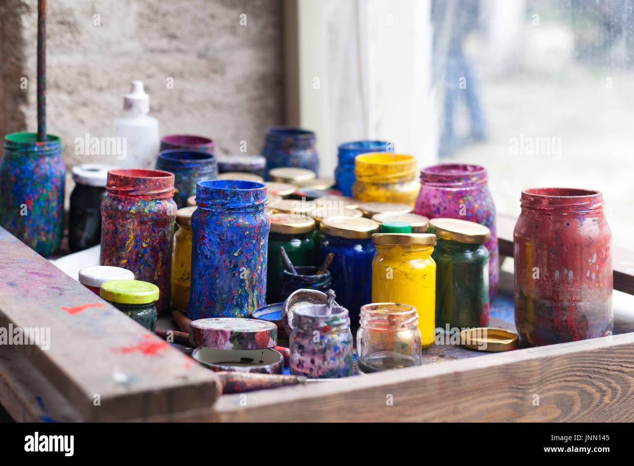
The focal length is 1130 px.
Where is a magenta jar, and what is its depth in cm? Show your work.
Pixel: (461, 204)
Edges: (435, 165), (496, 293)
Apparent size = √((496 − 435)² + (293 − 165)²) = 142 px
Actual size ≈ 15.7 cm
Distance from the camera = focal length × actual size ÷ apparent size = 1130 × 15.7 ÷ 142 = 124.9 cm
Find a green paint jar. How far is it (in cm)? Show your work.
Pixel: (460, 274)
Edges: (458, 219), (463, 328)
Apparent size = √((463 − 458)² + (328 − 219)²) = 109 px
Actual size ≈ 11.2 cm
Distance from the camera = focal length × actual size ÷ apparent size = 1130 × 11.2 ÷ 109 = 116.1 cm
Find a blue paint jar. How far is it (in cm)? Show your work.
Pixel: (228, 249)
Edges: (224, 316), (234, 181)
Apparent size = √((234 − 224)² + (316 − 181)²) = 135 px
Actual size ≈ 13.4 cm
Distance from the camera = focal length × actual size ÷ apparent size = 1130 × 13.4 ÷ 135 = 112.2 cm
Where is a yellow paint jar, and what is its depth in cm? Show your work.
Pixel: (406, 275)
Edges: (392, 233), (430, 345)
Apparent size = √((430 − 392)² + (345 − 233)²) = 118 px
Actual size ≈ 11.5 cm
Distance from the camera = focal length × actual size ÷ apparent size = 1130 × 11.5 ÷ 118 = 110.1 cm
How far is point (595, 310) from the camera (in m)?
1.095
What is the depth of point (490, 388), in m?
0.987
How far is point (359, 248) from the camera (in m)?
1.168
